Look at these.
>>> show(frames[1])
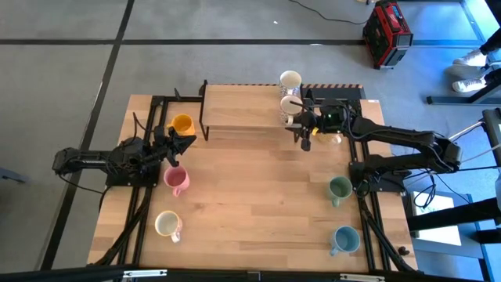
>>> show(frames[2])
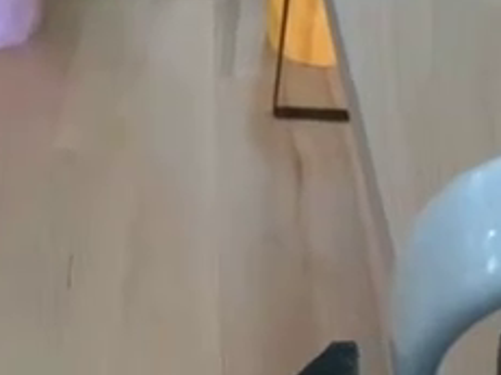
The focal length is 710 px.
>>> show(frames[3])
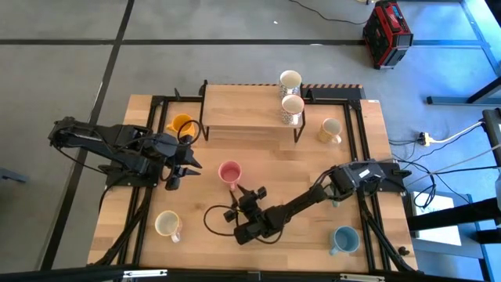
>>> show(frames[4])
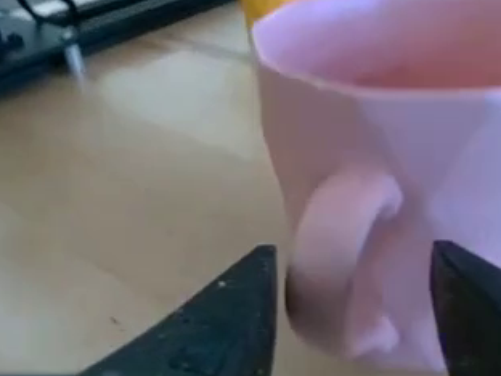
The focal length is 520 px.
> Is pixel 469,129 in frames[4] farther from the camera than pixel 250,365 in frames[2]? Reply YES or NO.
NO
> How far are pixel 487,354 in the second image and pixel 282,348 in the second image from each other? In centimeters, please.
18.2cm
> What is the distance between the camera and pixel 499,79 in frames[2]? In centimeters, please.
25.8cm
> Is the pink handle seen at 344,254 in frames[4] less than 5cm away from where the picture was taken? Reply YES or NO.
NO
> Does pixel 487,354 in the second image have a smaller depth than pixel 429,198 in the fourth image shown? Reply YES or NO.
NO
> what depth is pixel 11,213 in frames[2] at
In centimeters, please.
39.6cm
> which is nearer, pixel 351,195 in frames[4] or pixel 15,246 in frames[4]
Pixel 351,195 in frames[4]
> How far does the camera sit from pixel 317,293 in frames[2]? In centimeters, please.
36.7cm
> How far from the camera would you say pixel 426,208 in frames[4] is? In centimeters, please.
10.3cm
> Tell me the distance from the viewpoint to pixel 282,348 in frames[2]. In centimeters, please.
33.9cm
